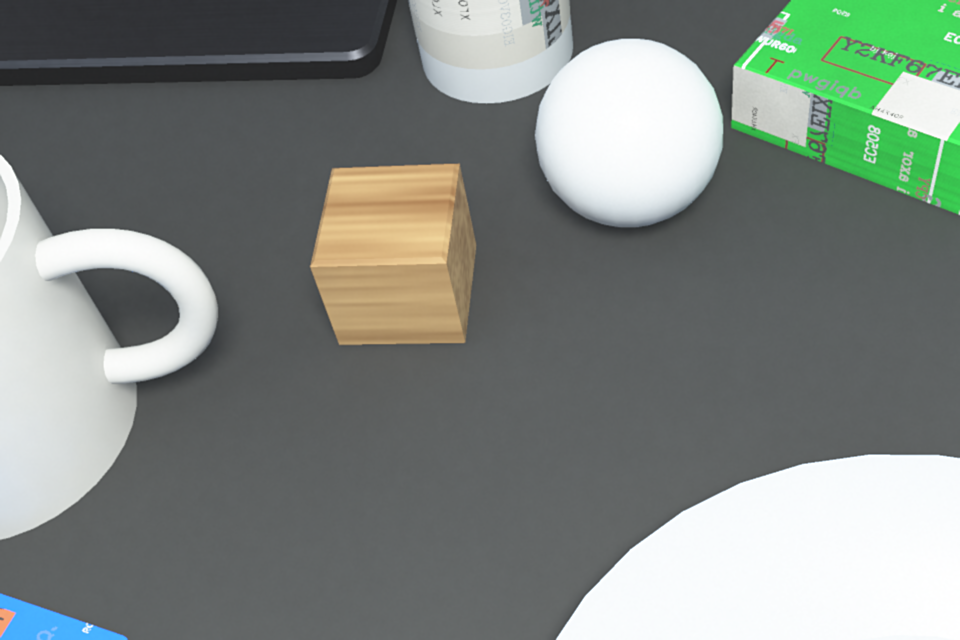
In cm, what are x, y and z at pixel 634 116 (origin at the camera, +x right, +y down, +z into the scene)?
(4.2, -5.6, 33.0)

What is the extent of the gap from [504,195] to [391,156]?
1.75 inches

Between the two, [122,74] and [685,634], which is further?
[122,74]

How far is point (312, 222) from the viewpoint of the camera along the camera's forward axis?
0.39m

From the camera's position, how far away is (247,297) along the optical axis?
1.230ft

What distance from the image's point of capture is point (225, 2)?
1.484 feet

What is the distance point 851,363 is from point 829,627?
0.08 metres

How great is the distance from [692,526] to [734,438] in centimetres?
4.2

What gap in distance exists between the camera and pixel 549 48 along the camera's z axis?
0.41 m

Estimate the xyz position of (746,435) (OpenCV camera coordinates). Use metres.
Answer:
(0.071, 0.031, 0.320)

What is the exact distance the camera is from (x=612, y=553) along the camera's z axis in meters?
0.30

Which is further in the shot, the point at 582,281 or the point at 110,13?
the point at 110,13

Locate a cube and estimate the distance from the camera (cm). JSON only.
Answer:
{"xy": [396, 254], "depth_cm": 32.6}

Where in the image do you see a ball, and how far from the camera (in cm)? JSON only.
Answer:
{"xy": [629, 133], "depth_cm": 33.0}

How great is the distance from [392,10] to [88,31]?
11.4cm

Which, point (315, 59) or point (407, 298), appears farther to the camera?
point (315, 59)

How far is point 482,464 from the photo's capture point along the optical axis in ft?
1.07

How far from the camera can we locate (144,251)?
30.0 cm

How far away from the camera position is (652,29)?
0.43 metres
